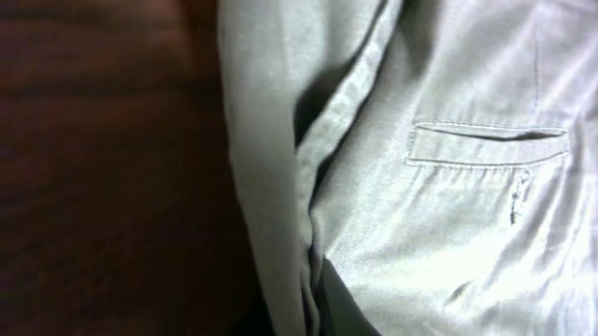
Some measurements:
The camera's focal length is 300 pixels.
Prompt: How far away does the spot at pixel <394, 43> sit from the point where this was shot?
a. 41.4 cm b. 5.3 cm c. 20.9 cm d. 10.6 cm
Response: d. 10.6 cm

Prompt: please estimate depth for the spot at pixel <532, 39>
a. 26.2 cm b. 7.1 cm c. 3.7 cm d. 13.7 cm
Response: d. 13.7 cm

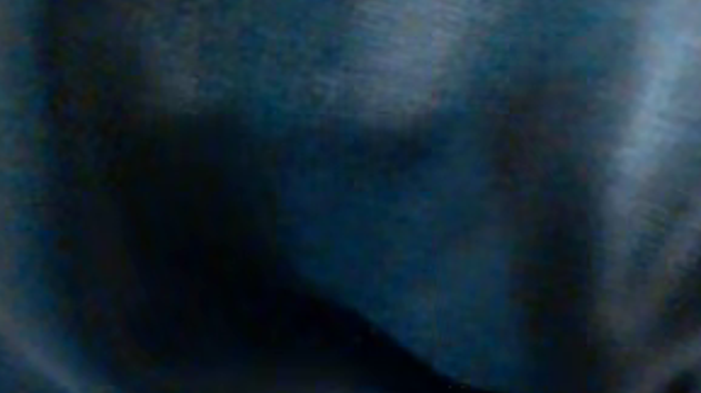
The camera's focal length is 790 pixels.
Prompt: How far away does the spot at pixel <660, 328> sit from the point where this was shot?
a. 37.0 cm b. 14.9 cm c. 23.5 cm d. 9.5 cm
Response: d. 9.5 cm

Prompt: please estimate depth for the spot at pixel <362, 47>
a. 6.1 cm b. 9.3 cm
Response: b. 9.3 cm

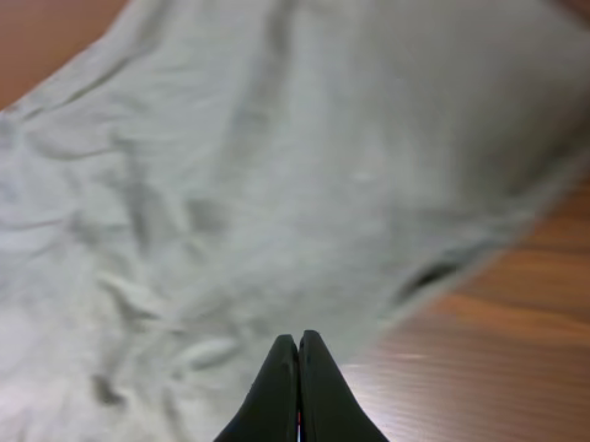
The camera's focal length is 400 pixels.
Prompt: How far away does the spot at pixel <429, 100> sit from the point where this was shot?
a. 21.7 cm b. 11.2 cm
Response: a. 21.7 cm

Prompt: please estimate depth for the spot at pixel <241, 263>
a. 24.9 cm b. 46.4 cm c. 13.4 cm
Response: a. 24.9 cm

